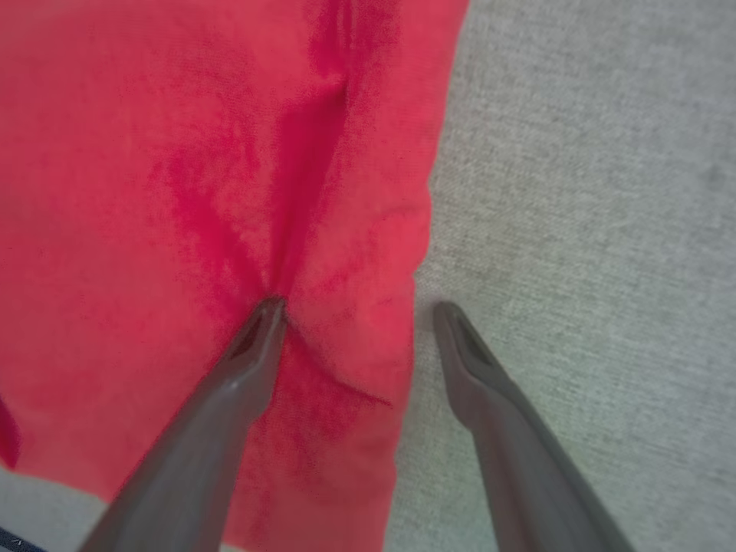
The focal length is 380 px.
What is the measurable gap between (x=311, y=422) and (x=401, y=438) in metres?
0.024

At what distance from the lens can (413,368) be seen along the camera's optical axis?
98 millimetres

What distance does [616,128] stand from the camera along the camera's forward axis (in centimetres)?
8.9

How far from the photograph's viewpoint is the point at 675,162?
8.8 cm

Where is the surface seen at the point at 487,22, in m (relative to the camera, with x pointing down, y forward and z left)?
(-0.061, 0.091, -0.029)

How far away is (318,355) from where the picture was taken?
9.6cm

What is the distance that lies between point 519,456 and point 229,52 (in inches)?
4.41

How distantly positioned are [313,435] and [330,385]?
0.015 m

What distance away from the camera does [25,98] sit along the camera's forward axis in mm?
94

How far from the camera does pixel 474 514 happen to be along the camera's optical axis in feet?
0.329

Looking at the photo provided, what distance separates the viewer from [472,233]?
9.5 cm

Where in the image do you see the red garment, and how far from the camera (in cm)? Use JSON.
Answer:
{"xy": [121, 192], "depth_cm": 10.0}

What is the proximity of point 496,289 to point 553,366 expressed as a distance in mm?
23

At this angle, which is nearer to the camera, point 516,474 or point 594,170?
point 516,474

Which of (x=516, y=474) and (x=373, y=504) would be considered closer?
(x=516, y=474)

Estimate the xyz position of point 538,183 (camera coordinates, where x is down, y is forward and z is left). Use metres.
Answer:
(-0.022, 0.092, -0.040)

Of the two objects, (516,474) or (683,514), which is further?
(683,514)

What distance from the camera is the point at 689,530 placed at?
0.094m
